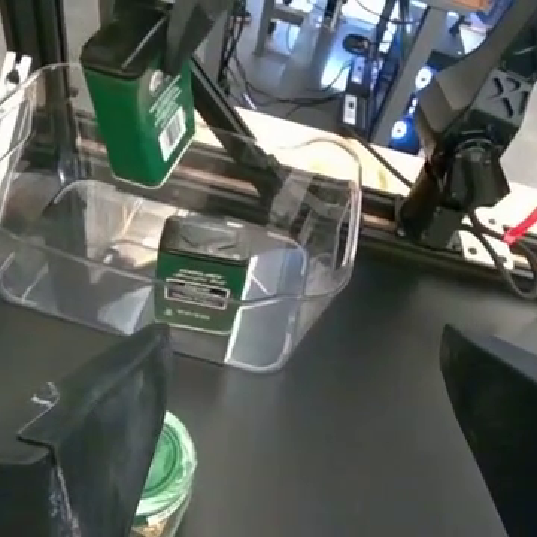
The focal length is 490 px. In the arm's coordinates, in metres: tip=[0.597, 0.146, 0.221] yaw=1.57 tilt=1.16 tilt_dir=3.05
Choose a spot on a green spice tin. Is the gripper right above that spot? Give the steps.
Green spice tin: pixel (140, 109)
Spot straight below the gripper: below the image
Gap right in the image ≈ -0.069 m
Gap up in the image ≈ 0.157 m
Image right, in the arm's axes = (cos(yaw), sin(yaw)) = (cos(1.57), sin(1.57)) = (0.001, 1.000)
Image up, in the arm's axes = (-sin(yaw), cos(yaw)) = (-1.000, 0.001)
Move = gap right · image right + gap up · image up = -0.069 · (0.001, 1.000) + 0.157 · (-1.000, 0.001) = (-0.157, -0.069) m
Target = tip + move = (0.597, 0.146) + (-0.157, -0.069) = (0.440, 0.077) m
Distance to move = √((-0.157)² + (-0.069)²) = 0.171 m
Lined up (within 0.02 m)? 0.171 ≥ 0.02, so no
